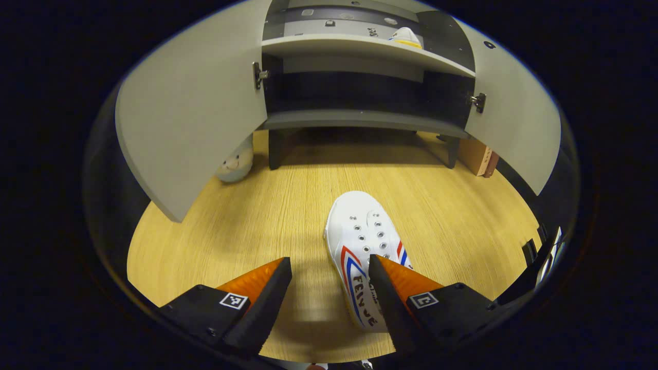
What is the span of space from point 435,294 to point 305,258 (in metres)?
0.179

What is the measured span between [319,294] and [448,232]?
9.57 inches

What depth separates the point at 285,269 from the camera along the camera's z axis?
126 mm

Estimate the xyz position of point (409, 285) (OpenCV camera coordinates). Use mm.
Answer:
(56, 78, 86)

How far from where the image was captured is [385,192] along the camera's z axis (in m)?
0.307

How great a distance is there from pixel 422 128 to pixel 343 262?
0.321 metres

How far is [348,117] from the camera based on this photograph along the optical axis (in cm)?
28.3

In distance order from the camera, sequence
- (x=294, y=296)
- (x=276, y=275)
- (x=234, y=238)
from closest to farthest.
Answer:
1. (x=276, y=275)
2. (x=294, y=296)
3. (x=234, y=238)

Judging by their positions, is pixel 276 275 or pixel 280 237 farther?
pixel 280 237

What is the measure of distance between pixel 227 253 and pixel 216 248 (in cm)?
2.7

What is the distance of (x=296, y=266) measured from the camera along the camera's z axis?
19.7cm

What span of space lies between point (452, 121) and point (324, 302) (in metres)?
0.556

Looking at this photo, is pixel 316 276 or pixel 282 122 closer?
pixel 316 276

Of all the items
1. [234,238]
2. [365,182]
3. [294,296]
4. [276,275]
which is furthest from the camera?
[365,182]

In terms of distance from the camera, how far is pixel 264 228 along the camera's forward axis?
0.783 ft

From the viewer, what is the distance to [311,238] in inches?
9.09

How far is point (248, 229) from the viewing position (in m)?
0.235

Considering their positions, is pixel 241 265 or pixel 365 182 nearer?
pixel 241 265

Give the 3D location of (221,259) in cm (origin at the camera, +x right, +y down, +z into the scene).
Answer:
(-16.6, 12.5, 18.8)

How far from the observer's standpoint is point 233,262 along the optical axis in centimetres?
18.7

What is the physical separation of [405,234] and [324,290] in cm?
15.5

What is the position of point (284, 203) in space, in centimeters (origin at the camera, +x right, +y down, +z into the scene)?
(-8.1, 3.2, 28.2)

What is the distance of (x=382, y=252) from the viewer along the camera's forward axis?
174mm
